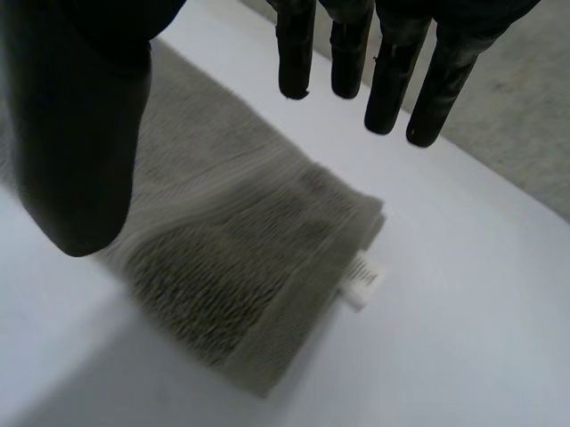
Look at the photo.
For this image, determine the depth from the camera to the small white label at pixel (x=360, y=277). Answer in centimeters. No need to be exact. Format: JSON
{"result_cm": 33}

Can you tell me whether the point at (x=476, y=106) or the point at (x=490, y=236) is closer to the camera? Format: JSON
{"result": "point at (x=490, y=236)"}

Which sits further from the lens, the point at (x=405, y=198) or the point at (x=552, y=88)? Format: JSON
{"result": "point at (x=552, y=88)"}

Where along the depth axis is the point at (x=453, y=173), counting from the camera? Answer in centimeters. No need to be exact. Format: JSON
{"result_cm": 52}

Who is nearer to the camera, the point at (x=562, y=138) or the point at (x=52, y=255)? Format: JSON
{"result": "point at (x=52, y=255)"}

